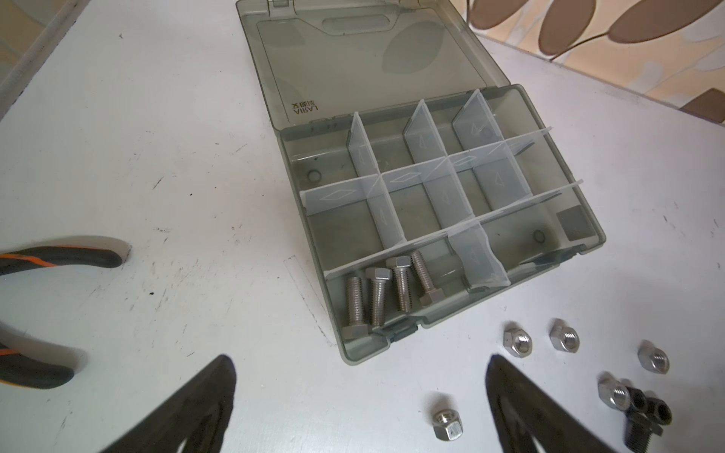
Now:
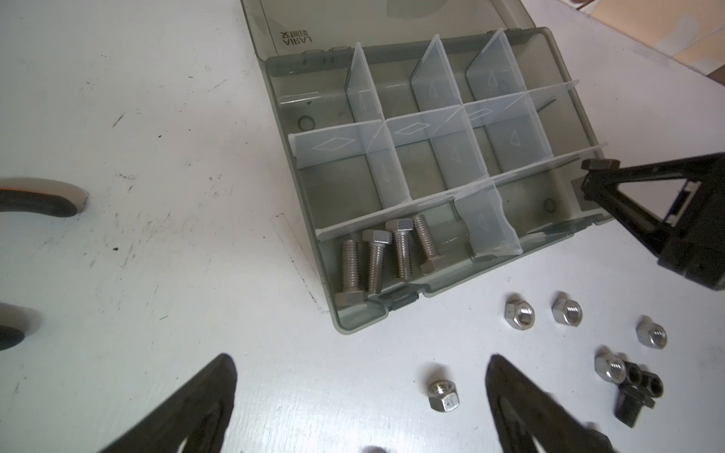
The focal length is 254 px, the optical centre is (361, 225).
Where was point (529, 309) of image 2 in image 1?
[526, 337]
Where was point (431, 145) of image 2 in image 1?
[425, 188]
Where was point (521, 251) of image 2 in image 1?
[509, 283]
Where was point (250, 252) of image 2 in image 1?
[266, 291]
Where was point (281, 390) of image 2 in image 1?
[294, 421]
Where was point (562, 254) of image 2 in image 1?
[555, 282]
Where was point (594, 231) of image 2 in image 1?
[582, 260]
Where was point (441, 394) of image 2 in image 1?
[445, 423]
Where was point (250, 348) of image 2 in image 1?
[266, 381]
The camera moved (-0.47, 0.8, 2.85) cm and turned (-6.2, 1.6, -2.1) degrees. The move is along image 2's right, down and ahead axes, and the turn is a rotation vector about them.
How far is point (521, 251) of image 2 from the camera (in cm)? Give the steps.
In image 1: (509, 283)
Lens distortion: small
Corrected for the turn = (509, 283) rotated by (6.2, -1.6, 2.1) degrees = (495, 259)
Parallax in x = 495 - 521 = -26 px
Pixels from centre = 495 - 361 = 134 px
Depth = (focal length * move right - pixels from centre * move ahead) / parallax = (254 * (-0.47) - 134 * 2.85) / (-26) = (-119.38 - 381.9) / (-26) = -501.28 / (-26) = 19.3 cm
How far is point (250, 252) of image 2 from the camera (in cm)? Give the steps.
In image 1: (266, 291)
Lens distortion: small
Corrected for the turn = (266, 291) rotated by (6.2, -1.6, 2.1) degrees = (258, 259)
Parallax in x = 258 - 250 = 8 px, too small to triangulate
Depth by eye ≈ 20.6 cm
